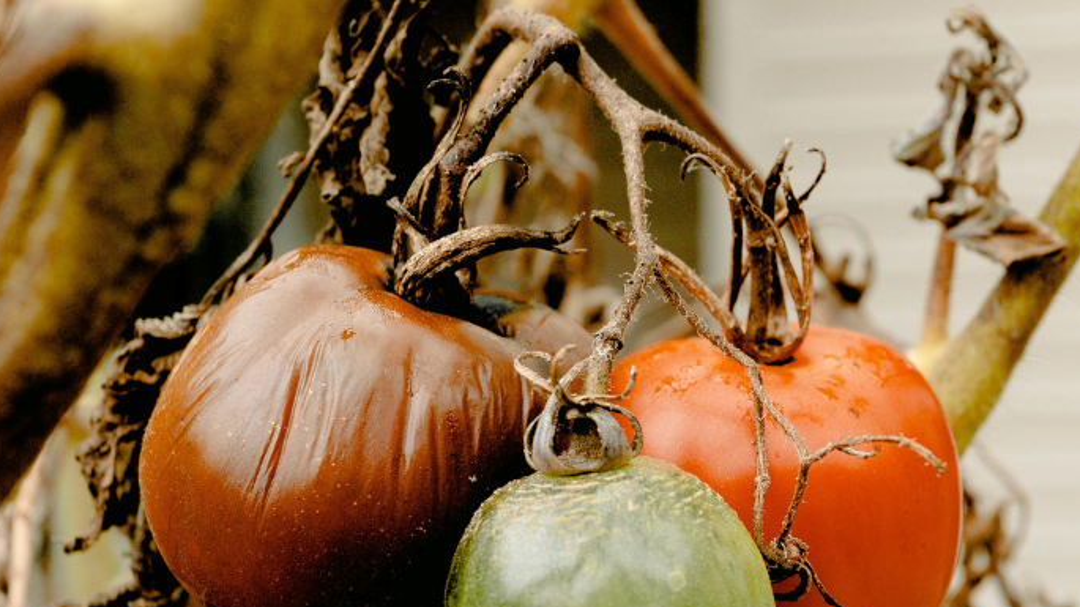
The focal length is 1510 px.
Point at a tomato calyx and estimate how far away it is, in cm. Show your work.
Pixel: (574, 423)
Opposite edges: (517, 357), (615, 469)
Span in the image = sqrt((615 - 517)^2 + (469 - 357)^2) = 149 px
True span ≈ 2.2 cm
Distance = focal length * true span / span in the image = 1510 * 2.2 / 149 = 22.3 cm
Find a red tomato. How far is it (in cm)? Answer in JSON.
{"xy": [842, 497], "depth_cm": 26.6}
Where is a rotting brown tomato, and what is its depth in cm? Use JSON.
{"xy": [336, 458], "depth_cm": 23.6}
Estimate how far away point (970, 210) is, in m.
0.333
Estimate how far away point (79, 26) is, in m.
0.176
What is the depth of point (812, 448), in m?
0.265
